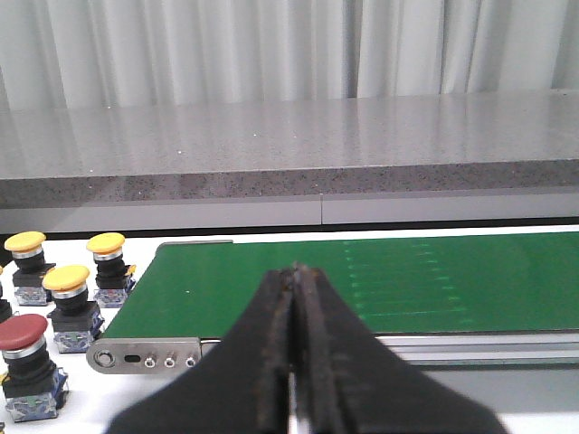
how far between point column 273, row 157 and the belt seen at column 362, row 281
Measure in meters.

0.320 meters.

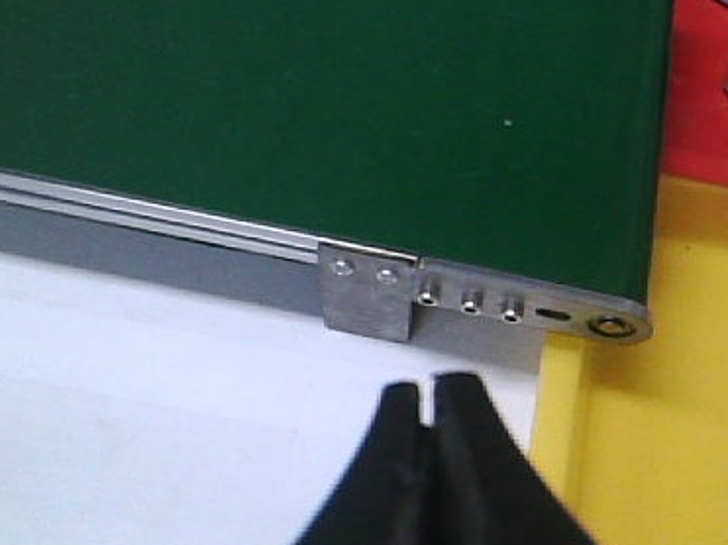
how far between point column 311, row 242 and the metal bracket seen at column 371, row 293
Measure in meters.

0.033 meters.

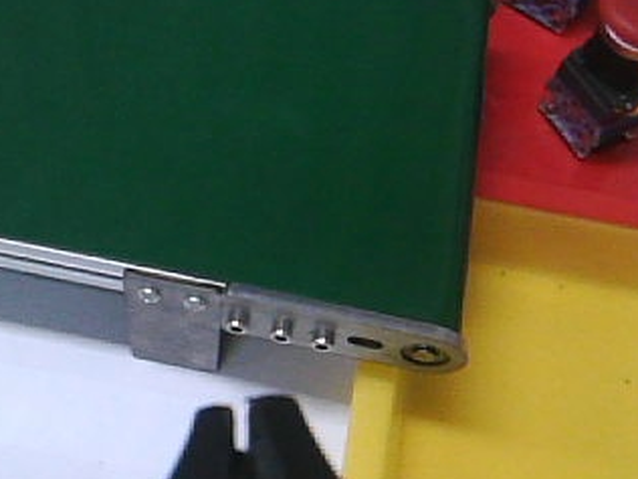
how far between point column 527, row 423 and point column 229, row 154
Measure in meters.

0.151 meters.

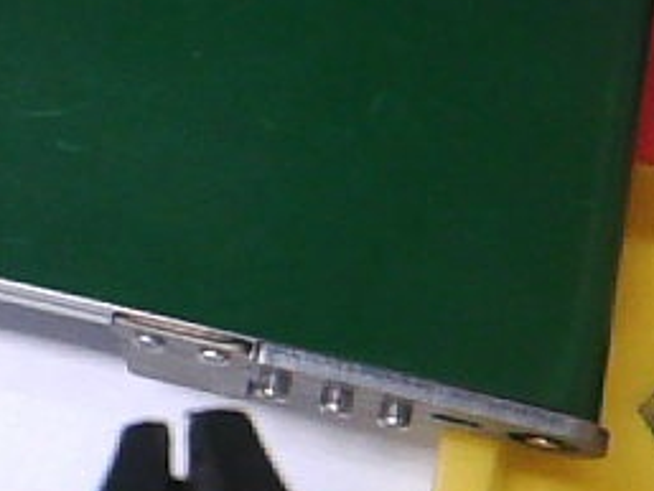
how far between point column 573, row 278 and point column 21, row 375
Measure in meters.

0.154 meters.

